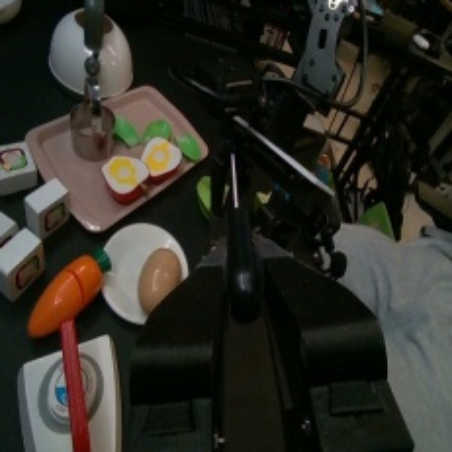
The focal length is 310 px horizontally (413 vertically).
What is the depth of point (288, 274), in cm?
10.1
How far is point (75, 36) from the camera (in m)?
0.431
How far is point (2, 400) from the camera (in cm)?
24.7
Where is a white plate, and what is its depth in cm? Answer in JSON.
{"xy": [130, 247], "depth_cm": 35.6}
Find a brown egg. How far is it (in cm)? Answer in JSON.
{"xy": [161, 272], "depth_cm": 31.4}
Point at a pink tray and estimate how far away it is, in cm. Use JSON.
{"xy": [90, 202], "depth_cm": 37.2}
